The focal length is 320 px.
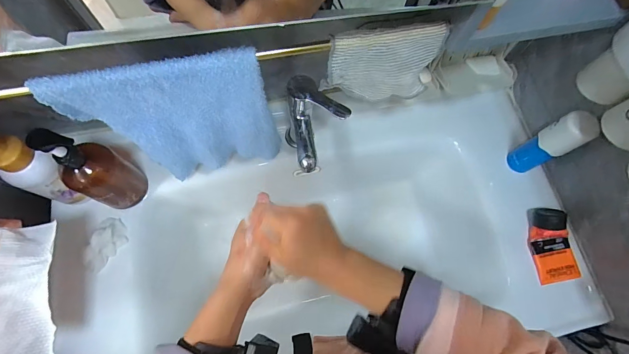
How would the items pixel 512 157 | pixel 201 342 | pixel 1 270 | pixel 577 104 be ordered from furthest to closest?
pixel 512 157, pixel 577 104, pixel 1 270, pixel 201 342

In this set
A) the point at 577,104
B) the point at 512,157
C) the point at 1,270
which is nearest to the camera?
the point at 1,270

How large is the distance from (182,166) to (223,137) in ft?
0.317

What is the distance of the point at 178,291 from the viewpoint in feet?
1.943

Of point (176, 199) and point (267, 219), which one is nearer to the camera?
point (267, 219)

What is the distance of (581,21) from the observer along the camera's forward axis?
1.260 feet

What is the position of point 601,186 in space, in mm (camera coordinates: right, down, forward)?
(476, 16, 529)

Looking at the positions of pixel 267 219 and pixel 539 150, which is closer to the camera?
pixel 267 219

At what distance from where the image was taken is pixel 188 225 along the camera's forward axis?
0.626m

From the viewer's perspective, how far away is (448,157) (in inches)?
26.39

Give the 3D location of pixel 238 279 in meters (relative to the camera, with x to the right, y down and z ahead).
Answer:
(-0.080, 0.109, 0.338)

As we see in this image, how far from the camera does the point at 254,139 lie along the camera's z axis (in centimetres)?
48.3

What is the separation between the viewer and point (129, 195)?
526 mm

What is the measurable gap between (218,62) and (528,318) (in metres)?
0.624

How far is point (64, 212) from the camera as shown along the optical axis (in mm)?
560

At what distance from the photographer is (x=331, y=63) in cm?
35.4

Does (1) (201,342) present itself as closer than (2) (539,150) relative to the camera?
Yes

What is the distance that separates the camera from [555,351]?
11.28 inches

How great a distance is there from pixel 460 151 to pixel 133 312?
670 millimetres

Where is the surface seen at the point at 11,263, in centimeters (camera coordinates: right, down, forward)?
(-35.4, 10.2, 37.4)

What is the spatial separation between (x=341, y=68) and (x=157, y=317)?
1.679ft

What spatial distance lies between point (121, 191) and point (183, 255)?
172mm

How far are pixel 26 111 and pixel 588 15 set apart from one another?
78.0 centimetres
